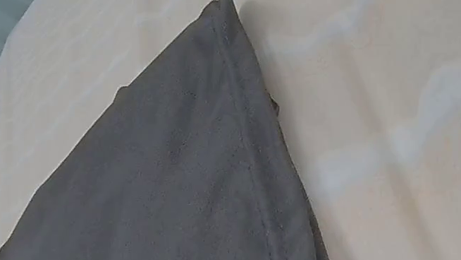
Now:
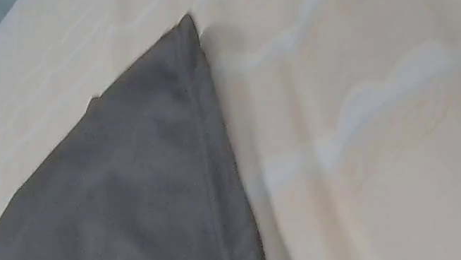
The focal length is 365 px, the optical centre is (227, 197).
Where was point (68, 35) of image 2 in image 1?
[89, 28]
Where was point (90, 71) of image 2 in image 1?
[116, 63]
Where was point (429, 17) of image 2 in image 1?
out of view
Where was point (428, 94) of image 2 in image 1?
out of view
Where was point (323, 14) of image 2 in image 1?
out of view
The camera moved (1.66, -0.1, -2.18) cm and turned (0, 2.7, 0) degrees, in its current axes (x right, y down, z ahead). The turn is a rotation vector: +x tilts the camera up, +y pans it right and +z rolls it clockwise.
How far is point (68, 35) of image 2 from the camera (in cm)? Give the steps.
Match in image 1: (89, 28)
Lens distortion: too large to triangulate
Depth by eye ≈ 44.5 cm
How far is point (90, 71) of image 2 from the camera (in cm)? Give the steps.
Match in image 1: (116, 63)
Lens distortion: too large to triangulate
Depth by eye ≈ 33.8 cm
